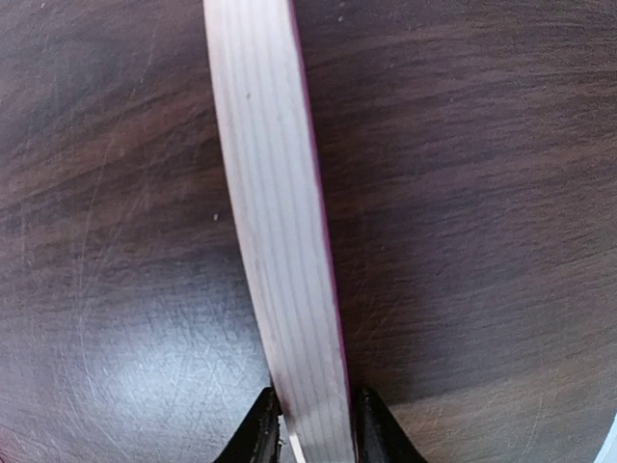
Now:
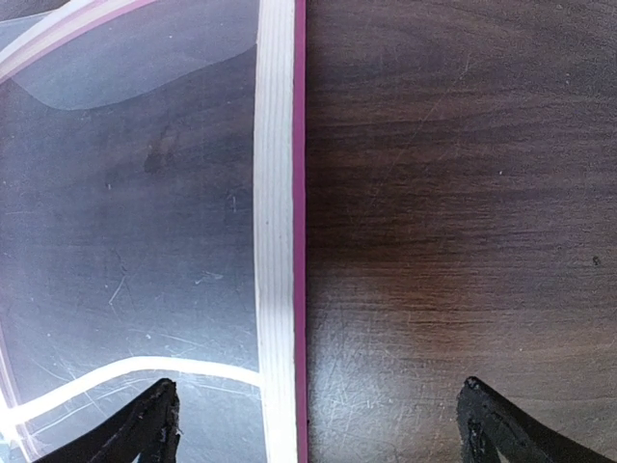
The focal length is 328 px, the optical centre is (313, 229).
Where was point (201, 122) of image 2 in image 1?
out of view
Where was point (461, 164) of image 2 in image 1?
[156, 217]
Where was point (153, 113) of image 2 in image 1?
out of view
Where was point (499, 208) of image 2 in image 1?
[225, 271]
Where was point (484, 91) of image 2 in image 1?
[176, 88]
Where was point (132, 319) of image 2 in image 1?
out of view
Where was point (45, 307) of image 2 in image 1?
out of view
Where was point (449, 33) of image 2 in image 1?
[130, 13]
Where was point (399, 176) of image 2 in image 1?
[94, 246]
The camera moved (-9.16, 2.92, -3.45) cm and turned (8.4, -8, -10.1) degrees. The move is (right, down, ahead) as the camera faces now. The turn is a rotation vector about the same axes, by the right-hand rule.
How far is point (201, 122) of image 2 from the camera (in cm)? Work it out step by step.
Same point in image 1: out of view, so can't triangulate
Estimated depth ≈ 14.6 cm
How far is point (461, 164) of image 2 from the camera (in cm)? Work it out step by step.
Same point in image 1: (156, 217)
Lens distortion: too large to triangulate
Estimated depth ≈ 12.3 cm
